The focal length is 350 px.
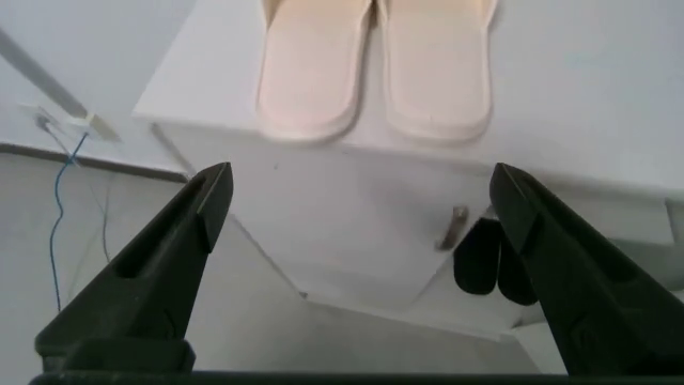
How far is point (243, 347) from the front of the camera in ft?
3.334

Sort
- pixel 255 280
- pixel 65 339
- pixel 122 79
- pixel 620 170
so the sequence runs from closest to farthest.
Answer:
pixel 65 339, pixel 620 170, pixel 122 79, pixel 255 280

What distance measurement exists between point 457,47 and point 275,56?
0.490ft

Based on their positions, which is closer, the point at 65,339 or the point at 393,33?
the point at 65,339

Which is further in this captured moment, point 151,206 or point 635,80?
point 151,206

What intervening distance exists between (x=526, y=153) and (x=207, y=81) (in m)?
0.251

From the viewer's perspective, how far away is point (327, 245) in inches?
17.88

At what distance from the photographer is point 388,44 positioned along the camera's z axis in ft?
0.945

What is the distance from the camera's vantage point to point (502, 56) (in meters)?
0.284

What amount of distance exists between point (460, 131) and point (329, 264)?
358 mm

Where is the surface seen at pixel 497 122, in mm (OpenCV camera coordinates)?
(115, -50, 255)

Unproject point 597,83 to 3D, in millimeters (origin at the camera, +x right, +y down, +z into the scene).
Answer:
(198, -82, 266)

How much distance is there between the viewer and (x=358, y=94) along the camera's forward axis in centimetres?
27.3

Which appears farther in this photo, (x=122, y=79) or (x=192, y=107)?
(x=122, y=79)

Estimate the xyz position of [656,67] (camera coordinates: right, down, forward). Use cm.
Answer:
(24.6, -9.6, 27.0)

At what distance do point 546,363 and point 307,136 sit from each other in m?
0.803

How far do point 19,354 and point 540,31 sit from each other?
152.3cm

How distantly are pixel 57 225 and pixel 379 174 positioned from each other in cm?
138.7

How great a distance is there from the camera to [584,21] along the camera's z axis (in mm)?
297

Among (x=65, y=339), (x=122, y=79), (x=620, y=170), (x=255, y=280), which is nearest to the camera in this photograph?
(x=65, y=339)

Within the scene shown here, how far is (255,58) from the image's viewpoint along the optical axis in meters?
0.300

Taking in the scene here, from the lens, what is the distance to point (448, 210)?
11.89 inches

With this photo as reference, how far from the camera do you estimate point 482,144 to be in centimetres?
24.7
